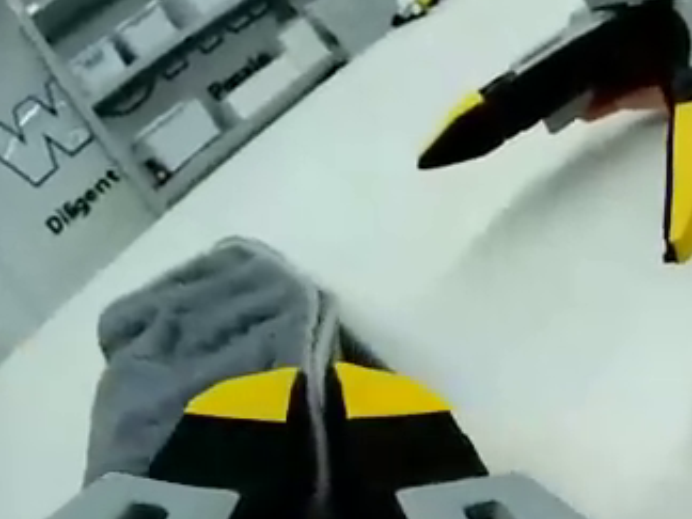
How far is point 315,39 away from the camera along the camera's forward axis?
95.64 inches

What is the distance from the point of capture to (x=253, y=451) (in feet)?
0.246

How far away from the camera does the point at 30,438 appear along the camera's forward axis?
1.229ft

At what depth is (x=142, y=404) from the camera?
238mm

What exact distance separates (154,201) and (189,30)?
0.865 metres

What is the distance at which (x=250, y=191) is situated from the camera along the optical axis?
25.53 inches

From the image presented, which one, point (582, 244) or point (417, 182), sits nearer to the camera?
point (582, 244)

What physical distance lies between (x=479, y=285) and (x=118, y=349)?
0.854 ft

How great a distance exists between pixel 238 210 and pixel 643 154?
0.512 meters

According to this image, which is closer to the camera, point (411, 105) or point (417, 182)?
point (417, 182)

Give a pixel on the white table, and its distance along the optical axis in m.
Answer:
(560, 364), 0.149 m

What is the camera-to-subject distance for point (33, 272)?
2201 mm

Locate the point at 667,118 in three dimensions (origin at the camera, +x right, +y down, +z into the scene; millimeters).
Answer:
(179, -66, 194)

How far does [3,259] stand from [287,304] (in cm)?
266.1

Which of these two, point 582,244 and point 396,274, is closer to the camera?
point 582,244

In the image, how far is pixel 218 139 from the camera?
221.0 centimetres

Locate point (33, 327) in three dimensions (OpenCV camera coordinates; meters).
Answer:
(-1.721, 0.472, 2.092)

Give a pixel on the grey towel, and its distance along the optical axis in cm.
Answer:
[208,342], 25.9 cm

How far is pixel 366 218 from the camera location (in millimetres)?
341
